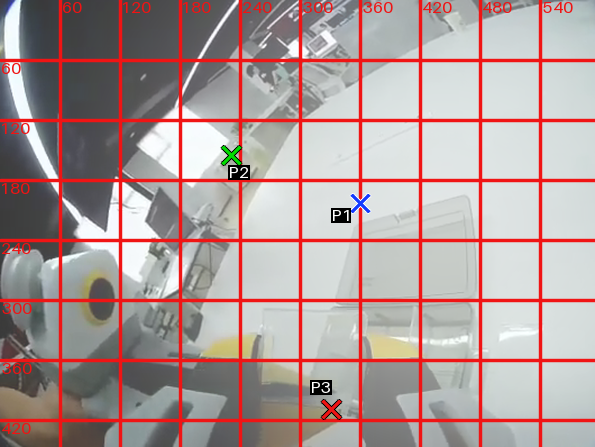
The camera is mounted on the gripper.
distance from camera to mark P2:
452.1 cm
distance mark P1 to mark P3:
36.7 cm
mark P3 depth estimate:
8.7 cm
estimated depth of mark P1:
41.8 cm
